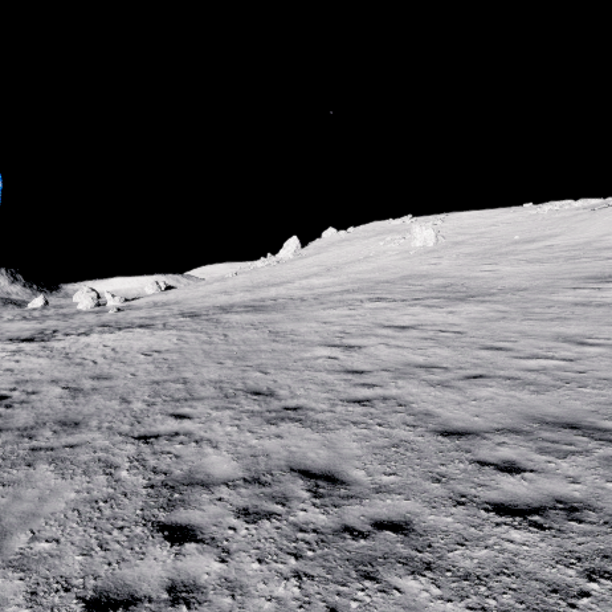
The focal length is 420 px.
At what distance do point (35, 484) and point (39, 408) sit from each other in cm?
463

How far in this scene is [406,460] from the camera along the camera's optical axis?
6050 millimetres

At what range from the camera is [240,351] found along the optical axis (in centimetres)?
1450

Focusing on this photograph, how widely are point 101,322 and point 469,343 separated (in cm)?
2769

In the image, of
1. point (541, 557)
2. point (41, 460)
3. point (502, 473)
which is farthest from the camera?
point (41, 460)

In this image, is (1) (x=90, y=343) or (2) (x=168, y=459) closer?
(2) (x=168, y=459)

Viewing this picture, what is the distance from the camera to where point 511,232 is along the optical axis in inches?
1670

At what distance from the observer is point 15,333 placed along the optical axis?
30.5m

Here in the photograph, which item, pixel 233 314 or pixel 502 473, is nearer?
pixel 502 473

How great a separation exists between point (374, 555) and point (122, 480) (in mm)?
3749

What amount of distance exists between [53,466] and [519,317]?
14759 mm

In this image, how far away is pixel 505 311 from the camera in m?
16.7

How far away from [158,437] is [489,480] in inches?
209

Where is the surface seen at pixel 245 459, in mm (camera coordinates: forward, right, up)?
(6362, -940, -2321)

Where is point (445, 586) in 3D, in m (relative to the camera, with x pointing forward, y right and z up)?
(3.69, 1.15, -2.35)

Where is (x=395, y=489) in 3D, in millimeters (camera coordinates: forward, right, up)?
(5299, 1058, -2239)

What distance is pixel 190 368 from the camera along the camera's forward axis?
12.6 meters

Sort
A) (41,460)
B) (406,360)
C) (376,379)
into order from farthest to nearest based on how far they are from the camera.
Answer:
(406,360)
(376,379)
(41,460)

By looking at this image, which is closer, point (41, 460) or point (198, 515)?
point (198, 515)

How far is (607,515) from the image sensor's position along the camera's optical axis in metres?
4.60

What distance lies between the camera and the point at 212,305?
34334 mm

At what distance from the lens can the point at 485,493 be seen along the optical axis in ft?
16.8

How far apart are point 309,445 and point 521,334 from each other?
9.08 m
